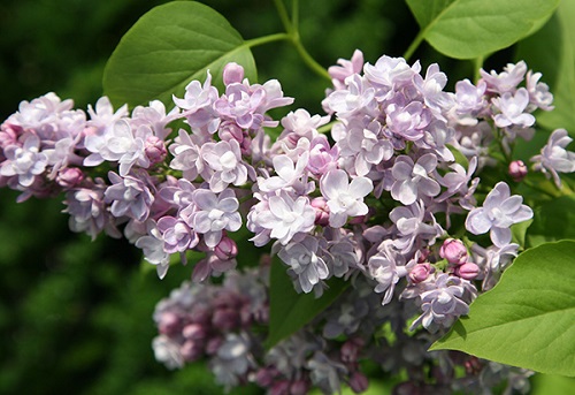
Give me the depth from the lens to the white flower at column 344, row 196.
415 millimeters.

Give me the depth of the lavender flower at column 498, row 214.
432 millimeters.

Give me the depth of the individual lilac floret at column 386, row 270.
428 millimeters.

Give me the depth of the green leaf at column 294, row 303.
494 millimeters.

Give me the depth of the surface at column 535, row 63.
545 millimeters.

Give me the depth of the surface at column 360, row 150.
422 millimeters.

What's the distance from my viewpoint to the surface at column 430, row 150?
430 millimeters.

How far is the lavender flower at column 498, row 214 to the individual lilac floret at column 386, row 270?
43 millimeters.

